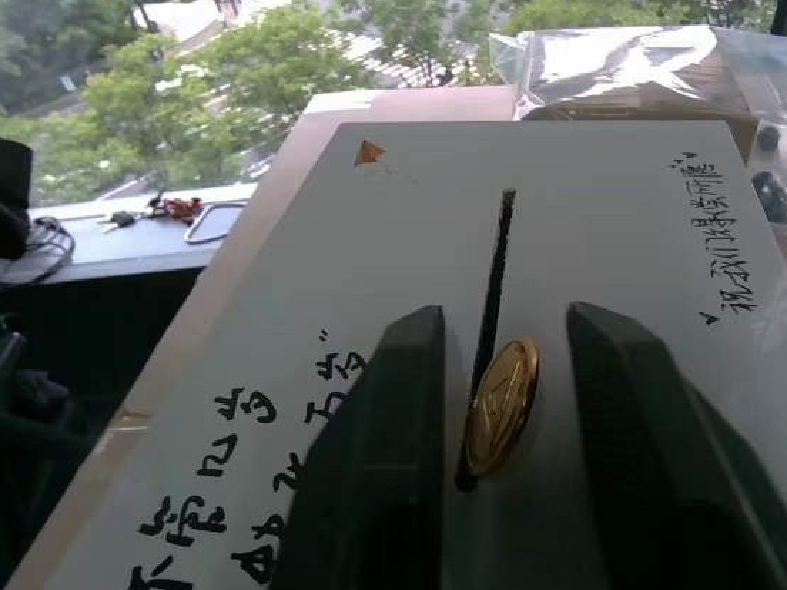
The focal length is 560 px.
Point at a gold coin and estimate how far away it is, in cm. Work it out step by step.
Pixel: (501, 409)
Endpoints: (473, 474), (529, 338)
Span in the image = √((529 − 473)² + (474 − 338)²) = 147 px
Physical span ≈ 2.3 cm
Distance from the camera = focal length × physical span ÷ span in the image = 560 × 2.3 ÷ 147 = 8.8 cm
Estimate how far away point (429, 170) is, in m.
0.153
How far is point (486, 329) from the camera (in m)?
0.113
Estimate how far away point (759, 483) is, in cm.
6.1
